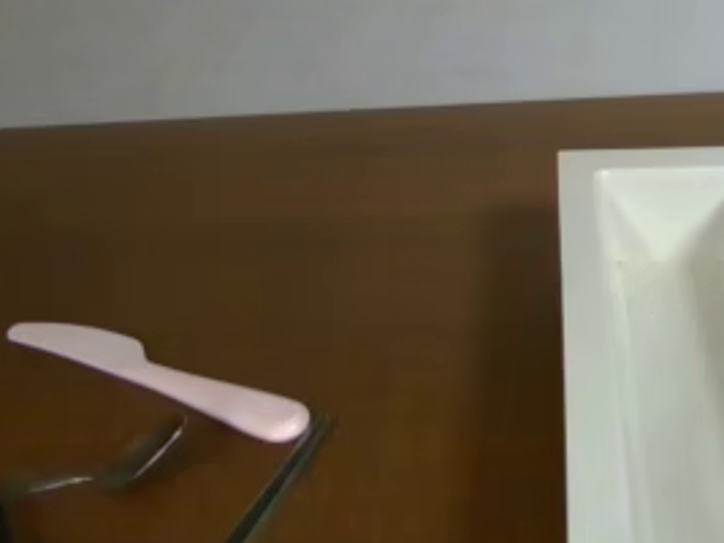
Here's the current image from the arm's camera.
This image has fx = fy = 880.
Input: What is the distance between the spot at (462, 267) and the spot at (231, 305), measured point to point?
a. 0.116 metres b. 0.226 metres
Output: a
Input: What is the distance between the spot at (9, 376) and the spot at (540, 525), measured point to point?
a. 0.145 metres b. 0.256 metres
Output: b
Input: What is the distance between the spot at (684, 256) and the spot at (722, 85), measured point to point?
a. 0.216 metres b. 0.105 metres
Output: a
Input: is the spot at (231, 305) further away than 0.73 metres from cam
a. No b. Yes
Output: a
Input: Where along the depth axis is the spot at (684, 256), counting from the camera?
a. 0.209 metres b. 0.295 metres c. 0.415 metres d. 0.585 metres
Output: c
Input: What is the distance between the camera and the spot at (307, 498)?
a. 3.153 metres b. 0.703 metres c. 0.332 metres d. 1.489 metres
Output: c
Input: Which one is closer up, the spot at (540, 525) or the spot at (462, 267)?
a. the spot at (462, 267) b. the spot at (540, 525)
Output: b
